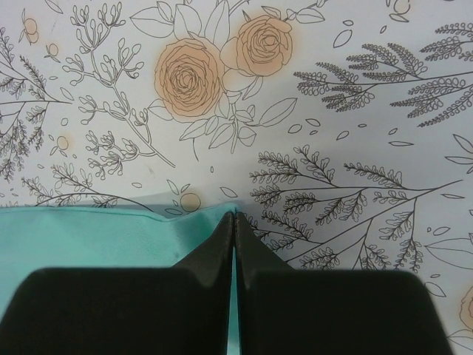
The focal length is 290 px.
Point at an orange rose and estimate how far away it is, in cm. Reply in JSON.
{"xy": [189, 72], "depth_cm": 14.5}
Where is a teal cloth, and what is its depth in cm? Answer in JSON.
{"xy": [40, 237], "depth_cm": 20.3}
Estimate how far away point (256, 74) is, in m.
0.135
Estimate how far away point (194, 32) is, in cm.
14.0
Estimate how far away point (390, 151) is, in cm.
12.5
